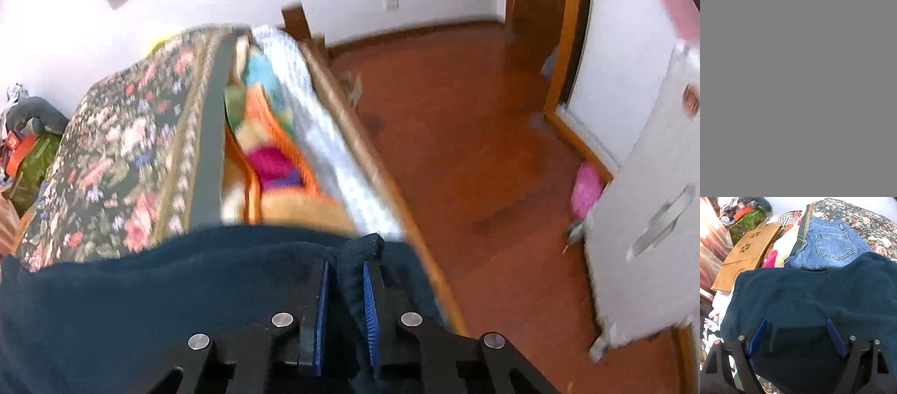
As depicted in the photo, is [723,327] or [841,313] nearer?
[841,313]

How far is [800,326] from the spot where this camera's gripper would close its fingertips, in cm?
1.4

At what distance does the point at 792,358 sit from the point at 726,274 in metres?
0.483

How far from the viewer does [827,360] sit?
92 millimetres

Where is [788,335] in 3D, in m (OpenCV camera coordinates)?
(-0.013, 0.053, 0.115)

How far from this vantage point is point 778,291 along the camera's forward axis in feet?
0.505

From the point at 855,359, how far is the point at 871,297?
8.6 cm

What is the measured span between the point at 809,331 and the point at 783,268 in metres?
0.130

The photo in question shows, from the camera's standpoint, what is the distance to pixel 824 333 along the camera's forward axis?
4.29 inches

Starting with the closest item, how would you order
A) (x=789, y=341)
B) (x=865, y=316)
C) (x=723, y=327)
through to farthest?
(x=865, y=316)
(x=789, y=341)
(x=723, y=327)

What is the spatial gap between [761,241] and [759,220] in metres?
1.037

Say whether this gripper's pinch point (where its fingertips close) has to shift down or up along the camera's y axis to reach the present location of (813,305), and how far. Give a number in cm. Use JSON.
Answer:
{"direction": "up", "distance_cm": 2.0}

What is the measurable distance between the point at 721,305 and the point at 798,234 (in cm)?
55.6

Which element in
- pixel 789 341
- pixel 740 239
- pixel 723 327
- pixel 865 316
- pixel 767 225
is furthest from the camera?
pixel 740 239

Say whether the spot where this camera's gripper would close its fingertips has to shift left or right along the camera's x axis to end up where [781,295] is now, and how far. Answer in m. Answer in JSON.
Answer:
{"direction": "left", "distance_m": 0.025}

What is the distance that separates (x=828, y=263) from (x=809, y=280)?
95 mm

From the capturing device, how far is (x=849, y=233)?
232mm

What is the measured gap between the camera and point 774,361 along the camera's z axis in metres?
0.100

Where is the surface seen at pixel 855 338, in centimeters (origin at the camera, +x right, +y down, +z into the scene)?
(5.2, 4.0, 6.7)

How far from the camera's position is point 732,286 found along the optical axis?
1.036ft

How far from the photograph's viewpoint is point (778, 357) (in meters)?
0.103

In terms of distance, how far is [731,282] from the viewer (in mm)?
327

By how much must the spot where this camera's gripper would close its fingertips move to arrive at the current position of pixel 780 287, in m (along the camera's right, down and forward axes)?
(-0.028, -0.047, 0.026)

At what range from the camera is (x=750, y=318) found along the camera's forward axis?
14.1 cm

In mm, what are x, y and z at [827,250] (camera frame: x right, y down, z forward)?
(82, -124, 228)

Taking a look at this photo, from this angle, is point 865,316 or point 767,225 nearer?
point 865,316

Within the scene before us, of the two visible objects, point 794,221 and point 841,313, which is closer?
point 841,313
